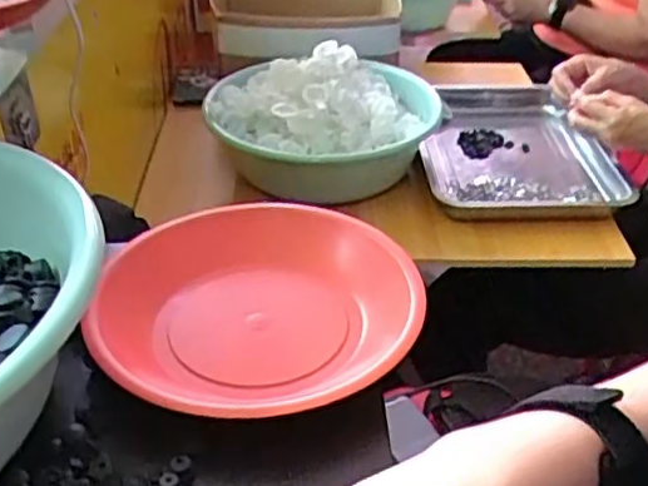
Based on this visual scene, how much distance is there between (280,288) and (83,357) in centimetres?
13.6

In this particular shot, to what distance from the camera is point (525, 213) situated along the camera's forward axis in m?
0.978

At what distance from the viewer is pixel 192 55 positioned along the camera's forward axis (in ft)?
4.594

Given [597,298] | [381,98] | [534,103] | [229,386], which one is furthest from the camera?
[534,103]

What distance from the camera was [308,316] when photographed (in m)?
0.484

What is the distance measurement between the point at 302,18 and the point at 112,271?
2.791ft

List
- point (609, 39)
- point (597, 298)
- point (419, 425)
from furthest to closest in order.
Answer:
point (609, 39) → point (597, 298) → point (419, 425)

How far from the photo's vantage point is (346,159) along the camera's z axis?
0.947 meters

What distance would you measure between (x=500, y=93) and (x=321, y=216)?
2.919ft

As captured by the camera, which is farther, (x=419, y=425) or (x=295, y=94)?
(x=295, y=94)

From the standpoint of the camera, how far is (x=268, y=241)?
537 millimetres

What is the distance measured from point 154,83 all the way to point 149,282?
96.3 cm

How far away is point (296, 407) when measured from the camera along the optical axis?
392 mm

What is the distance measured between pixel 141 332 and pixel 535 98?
3.439 feet

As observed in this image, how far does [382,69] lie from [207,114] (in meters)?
0.280

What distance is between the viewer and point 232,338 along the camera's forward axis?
47.7cm

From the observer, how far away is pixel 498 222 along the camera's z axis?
965 mm

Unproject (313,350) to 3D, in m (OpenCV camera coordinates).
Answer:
(-0.006, 0.063, 0.461)

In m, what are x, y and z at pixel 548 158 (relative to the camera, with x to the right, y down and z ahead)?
(0.338, -0.128, 1.168)

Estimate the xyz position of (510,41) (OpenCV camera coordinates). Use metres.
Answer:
(0.422, -0.455, 1.754)

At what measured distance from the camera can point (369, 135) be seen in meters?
0.993

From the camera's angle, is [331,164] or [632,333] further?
[632,333]

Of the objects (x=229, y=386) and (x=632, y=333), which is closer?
(x=229, y=386)
